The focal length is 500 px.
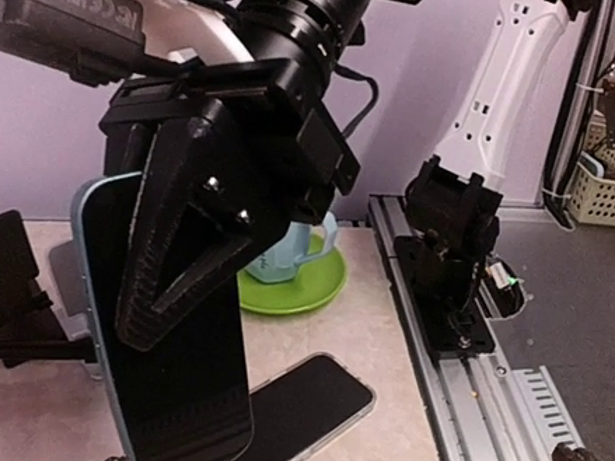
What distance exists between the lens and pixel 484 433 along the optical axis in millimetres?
377

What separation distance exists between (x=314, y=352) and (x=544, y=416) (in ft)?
0.722

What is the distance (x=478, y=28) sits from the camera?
584 mm

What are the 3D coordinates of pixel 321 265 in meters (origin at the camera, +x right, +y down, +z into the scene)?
(0.016, 0.039, 0.554)

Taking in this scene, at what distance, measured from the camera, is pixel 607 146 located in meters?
0.740

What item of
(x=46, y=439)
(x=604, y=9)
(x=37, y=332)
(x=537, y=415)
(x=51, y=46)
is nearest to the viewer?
(x=51, y=46)

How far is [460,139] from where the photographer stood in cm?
44.9

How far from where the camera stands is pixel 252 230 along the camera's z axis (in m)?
0.187

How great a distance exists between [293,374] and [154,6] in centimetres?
34.1

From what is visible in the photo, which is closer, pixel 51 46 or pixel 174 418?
pixel 51 46

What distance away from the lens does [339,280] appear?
52.7 cm

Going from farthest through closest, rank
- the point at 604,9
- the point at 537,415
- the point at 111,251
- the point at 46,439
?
1. the point at 604,9
2. the point at 537,415
3. the point at 46,439
4. the point at 111,251

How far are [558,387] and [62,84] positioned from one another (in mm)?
688

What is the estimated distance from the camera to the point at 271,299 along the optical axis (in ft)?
1.658

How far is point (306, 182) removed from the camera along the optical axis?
7.20 inches

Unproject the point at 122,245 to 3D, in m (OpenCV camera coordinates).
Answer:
(-0.064, 0.005, 0.164)

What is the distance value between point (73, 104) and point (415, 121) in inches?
18.37

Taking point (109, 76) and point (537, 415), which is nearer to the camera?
point (109, 76)

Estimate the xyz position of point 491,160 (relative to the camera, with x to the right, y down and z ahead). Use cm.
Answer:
(16.9, -6.5, 43.2)

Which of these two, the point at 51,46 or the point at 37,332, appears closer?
the point at 51,46

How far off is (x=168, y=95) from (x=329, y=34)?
0.079m

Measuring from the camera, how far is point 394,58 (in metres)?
0.604

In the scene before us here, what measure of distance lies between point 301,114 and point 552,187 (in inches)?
25.75
